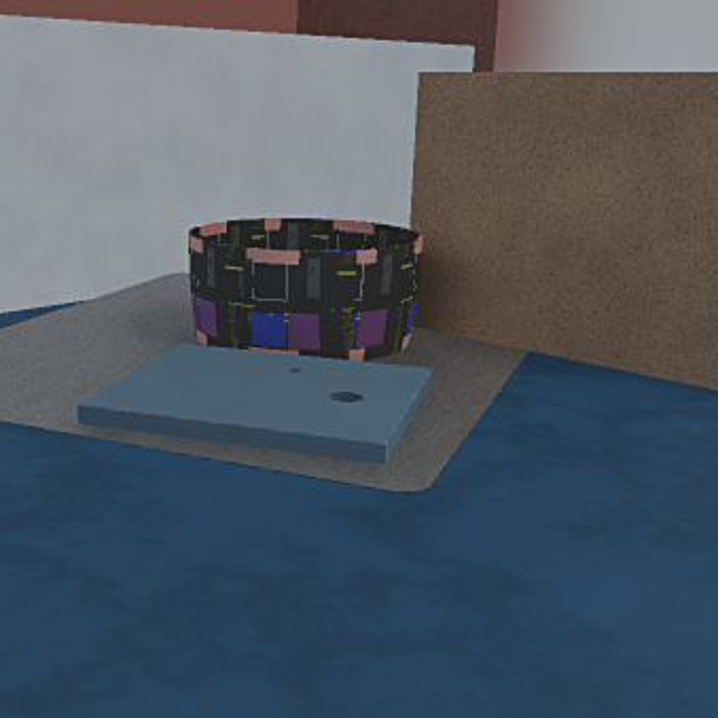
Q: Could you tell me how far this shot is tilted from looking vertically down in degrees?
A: 75°
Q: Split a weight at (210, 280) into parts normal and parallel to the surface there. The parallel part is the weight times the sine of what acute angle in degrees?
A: 88°
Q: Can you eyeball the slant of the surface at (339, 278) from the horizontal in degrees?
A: 89°
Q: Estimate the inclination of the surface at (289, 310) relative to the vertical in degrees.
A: 4°
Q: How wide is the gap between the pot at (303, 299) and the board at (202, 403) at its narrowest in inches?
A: 0.4 in
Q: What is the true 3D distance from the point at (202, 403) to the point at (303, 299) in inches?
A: 4.4 in
